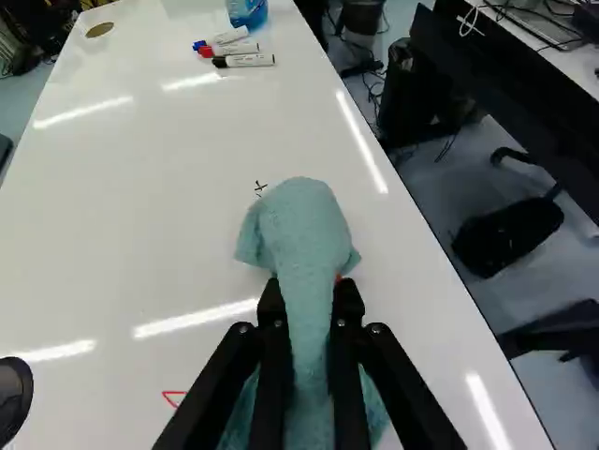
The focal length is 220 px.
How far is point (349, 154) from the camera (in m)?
0.321
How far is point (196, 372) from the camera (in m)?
0.206
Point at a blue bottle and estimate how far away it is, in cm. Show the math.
Location: (250, 13)
Edges: (229, 15), (267, 15)
Size in the image = 267 - 229 = 38 px
Real size ~ 8.4 cm
Distance = focal length * real size / size in the image = 220 * 8.4 / 38 = 48.6 cm
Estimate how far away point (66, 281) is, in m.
0.251
